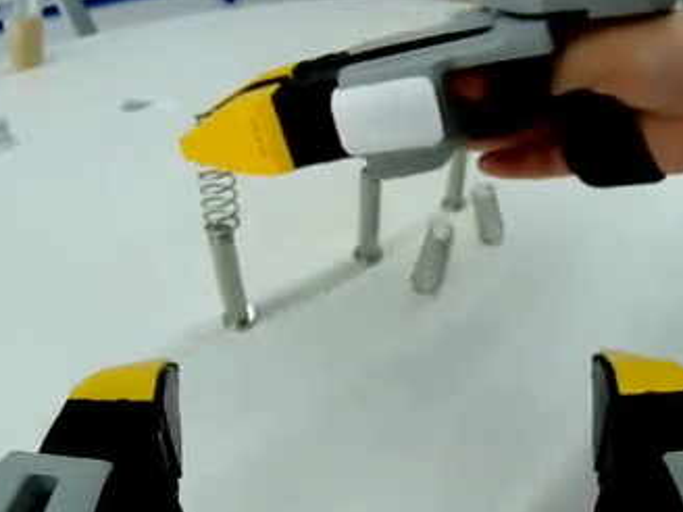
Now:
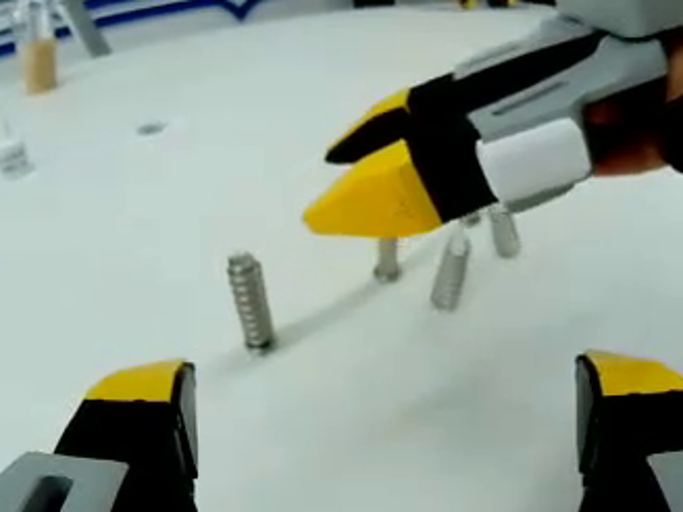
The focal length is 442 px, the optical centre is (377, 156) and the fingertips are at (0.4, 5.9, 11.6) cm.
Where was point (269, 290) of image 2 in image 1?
[241, 267]
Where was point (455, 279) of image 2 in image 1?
[436, 263]
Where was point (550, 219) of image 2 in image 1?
[534, 209]
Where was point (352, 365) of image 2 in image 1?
[331, 345]
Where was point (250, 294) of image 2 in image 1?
[226, 269]
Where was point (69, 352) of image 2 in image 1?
[48, 331]
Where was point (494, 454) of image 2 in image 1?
[478, 440]
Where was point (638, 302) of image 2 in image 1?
[623, 296]
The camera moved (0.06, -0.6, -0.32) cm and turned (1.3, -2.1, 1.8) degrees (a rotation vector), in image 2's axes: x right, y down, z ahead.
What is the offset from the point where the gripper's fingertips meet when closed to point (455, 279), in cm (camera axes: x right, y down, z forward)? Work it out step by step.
Same point in image 1: (436, 263)
Lens distortion: small
Corrected for the turn = (436, 263) rotated by (-1.3, 2.1, -1.8) degrees = (457, 272)
Parallax in y = 272 - 279 = -7 px, too small to triangulate
Depth by eye ≈ 24.4 cm
Right of the camera ≈ 4.5 cm
Down from the camera ≈ 7.1 cm
Offset = (right, down, depth) - fingertips = (4.5, 7.1, 24.4) - (0.4, 5.9, 11.6) = (4.1, 1.2, 12.8) cm
Between the fingers? no
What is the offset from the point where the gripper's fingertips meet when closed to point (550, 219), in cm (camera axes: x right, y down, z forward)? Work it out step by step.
Same point in image 1: (534, 209)
Lens distortion: small
Corrected for the turn = (534, 209) rotated by (-1.3, 2.1, -1.8) degrees = (555, 215)
Parallax in x = 555 - 550 = 5 px, too small to triangulate
Depth by eye ≈ 30.7 cm
Right of the camera ≈ 12.8 cm
Down from the camera ≈ 4.7 cm
Offset = (right, down, depth) - fingertips = (12.8, 4.7, 30.7) - (0.4, 5.9, 11.6) = (12.4, -1.2, 19.1) cm
Between the fingers? no
